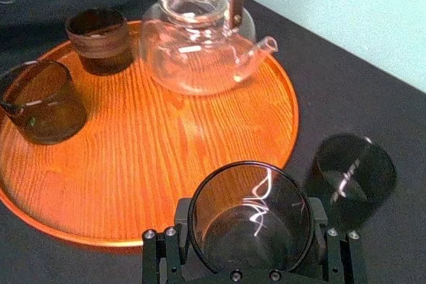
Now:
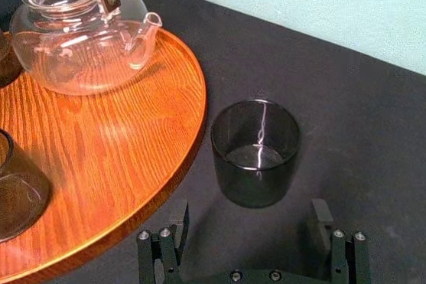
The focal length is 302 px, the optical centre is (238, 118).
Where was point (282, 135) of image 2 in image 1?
[372, 170]
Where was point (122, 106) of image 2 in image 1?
[219, 111]
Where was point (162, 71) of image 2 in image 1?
[255, 85]
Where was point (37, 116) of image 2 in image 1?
[145, 105]
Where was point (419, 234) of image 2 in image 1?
out of view
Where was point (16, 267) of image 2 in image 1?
[133, 236]
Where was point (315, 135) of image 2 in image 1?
hidden
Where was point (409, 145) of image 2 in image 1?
out of view
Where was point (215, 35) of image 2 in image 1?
[303, 59]
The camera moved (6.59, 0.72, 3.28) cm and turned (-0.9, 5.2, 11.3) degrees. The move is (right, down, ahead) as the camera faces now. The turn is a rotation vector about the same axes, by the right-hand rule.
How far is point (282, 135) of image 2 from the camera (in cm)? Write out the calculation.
Same point in image 1: (372, 170)
Lens distortion: small
Corrected for the turn = (372, 170) rotated by (0.9, -5.2, -11.3) degrees = (347, 140)
Disparity in x = 347 - 282 = 65 px
Pixels from centre = 347 - 238 = 109 px
Depth = (focal length * move right - pixels from centre * move ahead) / disparity = (302 * 6.59 - 109 * 3.28) / 65 = (1990.18 - 357.52) / 65 = 1632.66 / 65 = 25.1 cm
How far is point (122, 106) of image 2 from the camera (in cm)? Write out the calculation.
Same point in image 1: (219, 111)
Lens distortion: small
Corrected for the turn = (219, 111) rotated by (0.9, -5.2, -11.3) degrees = (190, 113)
Disparity in x = 190 - 122 = 68 px
Pixels from centre = 190 - 238 = -48 px
Depth = (focal length * move right - pixels from centre * move ahead) / disparity = (302 * 6.59 - (-48) * 3.28) / 68 = (1990.18 - (-157.44)) / 68 = 2147.62 / 68 = 31.6 cm
